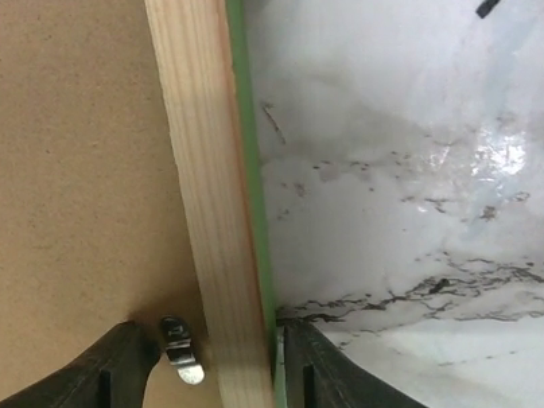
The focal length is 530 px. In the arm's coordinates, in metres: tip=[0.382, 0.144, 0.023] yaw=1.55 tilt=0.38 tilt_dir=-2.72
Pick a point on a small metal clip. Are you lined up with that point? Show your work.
Small metal clip: at (174, 329)
Spot straight below the gripper: (215, 333)
Error right in the image ≈ -0.012 m
Error up in the image ≈ -0.001 m
Image right, in the arm's axes = (cos(yaw), sin(yaw)) = (cos(1.55), sin(1.55)) = (0.021, 1.000)
Image up, in the arm's axes = (-sin(yaw), cos(yaw)) = (-1.000, 0.021)
Move = error right · image right + error up · image up = -0.012 · (0.021, 1.000) + (-0.001) · (-1.000, 0.021) = (0.001, -0.012) m
Goal = tip + move = (0.382, 0.144) + (0.001, -0.012) = (0.383, 0.132) m
Distance to move = √(0.001² + (-0.012)²) = 0.012 m
Lined up (within 0.02 m)? 0.012 < 0.02, so yes
